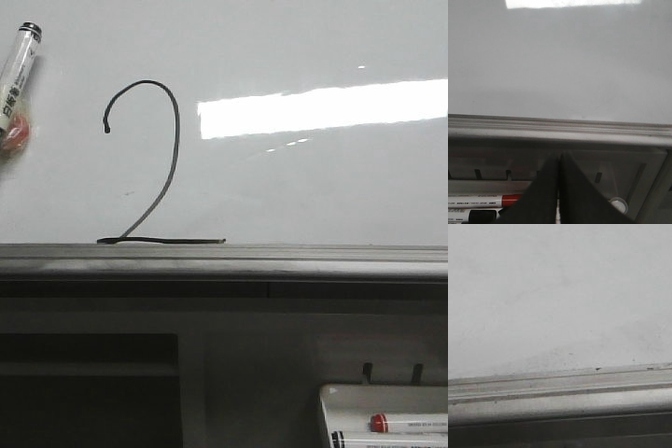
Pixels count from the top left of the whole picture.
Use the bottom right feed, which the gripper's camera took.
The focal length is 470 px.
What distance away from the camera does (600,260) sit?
0.687 feet

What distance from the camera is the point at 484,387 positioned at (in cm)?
20.7

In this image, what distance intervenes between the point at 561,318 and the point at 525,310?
0.016 meters

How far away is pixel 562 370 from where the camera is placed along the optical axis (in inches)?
8.08

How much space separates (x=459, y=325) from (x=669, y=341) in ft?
0.302

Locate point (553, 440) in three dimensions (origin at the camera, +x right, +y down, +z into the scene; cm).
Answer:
(-0.3, 4.4, 20.0)

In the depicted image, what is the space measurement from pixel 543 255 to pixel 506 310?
0.030 meters

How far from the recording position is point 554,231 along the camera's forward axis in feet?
0.697

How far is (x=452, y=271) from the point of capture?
0.701 ft

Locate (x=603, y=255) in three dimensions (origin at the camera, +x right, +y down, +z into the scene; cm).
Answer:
(1.9, -3.5, 21.0)

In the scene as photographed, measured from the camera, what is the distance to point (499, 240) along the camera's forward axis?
8.42 inches

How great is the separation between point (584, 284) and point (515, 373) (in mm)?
49

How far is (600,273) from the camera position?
0.685 feet

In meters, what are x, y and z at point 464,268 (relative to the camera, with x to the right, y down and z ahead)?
(-0.043, -0.031, 0.213)

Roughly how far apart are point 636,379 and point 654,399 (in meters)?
0.011

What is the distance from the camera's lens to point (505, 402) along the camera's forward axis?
0.673 feet

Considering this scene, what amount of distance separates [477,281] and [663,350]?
0.286 feet

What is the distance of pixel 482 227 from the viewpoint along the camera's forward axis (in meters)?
0.215
